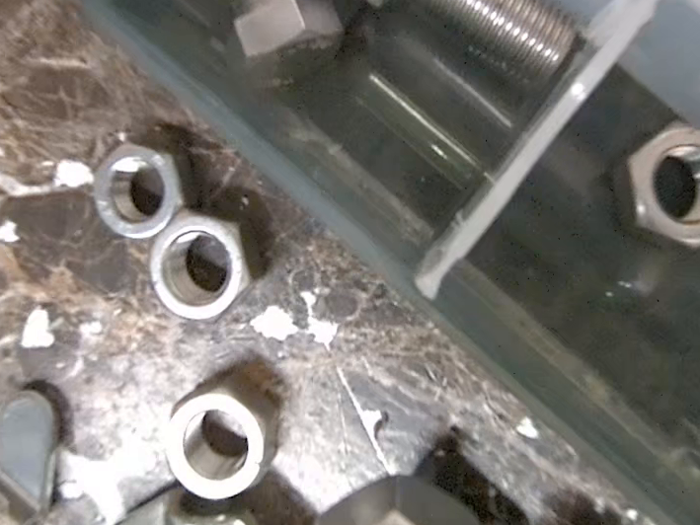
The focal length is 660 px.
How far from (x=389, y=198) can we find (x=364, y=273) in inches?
0.74

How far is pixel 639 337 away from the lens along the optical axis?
158mm

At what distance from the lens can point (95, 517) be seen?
0.618 ft

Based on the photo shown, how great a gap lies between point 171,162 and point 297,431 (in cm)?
7.1

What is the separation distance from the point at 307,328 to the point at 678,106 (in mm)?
101

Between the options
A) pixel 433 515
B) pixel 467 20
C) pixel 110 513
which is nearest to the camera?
pixel 433 515

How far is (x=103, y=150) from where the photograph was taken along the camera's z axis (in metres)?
0.176

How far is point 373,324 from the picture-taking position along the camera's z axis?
170 mm

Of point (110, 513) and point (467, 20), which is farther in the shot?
point (110, 513)

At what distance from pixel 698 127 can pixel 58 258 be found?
0.532 ft

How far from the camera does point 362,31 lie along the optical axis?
6.26 inches

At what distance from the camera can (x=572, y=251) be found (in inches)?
6.20

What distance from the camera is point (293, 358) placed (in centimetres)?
17.4

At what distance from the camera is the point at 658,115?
149mm

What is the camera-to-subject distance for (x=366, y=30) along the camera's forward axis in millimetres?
159

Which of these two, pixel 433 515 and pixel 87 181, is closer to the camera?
pixel 433 515

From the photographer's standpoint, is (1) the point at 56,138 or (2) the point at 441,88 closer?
(2) the point at 441,88

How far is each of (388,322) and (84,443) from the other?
0.086 meters

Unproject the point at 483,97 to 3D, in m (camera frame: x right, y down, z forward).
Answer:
(0.033, -0.038, 0.156)

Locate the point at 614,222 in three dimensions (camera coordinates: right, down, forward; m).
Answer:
(0.064, -0.009, 0.155)

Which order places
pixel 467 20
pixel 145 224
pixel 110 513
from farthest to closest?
pixel 110 513 > pixel 145 224 > pixel 467 20

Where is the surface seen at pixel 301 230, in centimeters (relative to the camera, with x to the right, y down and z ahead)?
(-1.1, -0.8, 17.0)

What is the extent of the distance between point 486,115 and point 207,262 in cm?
7.8
